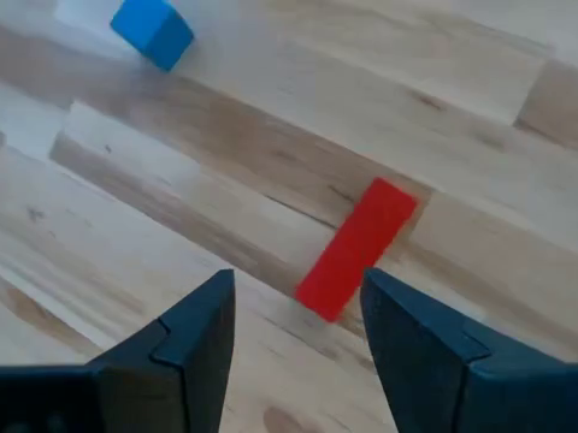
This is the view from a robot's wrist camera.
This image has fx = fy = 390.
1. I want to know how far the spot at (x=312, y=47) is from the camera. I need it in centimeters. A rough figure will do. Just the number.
23
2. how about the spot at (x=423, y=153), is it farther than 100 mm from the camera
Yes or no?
Yes
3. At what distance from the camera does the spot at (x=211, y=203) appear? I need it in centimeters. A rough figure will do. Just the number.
23
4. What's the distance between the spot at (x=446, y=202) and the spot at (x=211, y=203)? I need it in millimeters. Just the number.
130
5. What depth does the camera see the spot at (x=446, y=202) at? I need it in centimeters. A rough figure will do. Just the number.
21
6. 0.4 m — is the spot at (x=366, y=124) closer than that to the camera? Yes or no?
Yes
